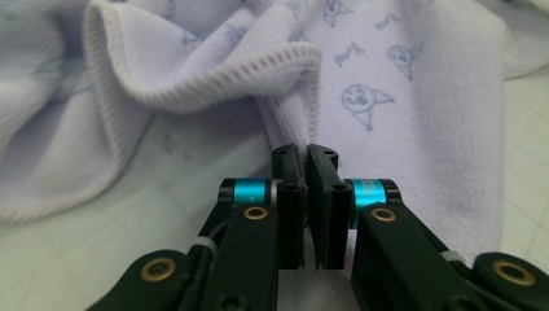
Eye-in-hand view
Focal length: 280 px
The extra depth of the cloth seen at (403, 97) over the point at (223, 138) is 5.4 cm.
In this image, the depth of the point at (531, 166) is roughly 15.0 cm.
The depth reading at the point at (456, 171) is 12.8 cm.
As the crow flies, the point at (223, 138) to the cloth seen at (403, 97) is 11.3 cm.
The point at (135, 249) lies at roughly 9.4 cm from the camera.
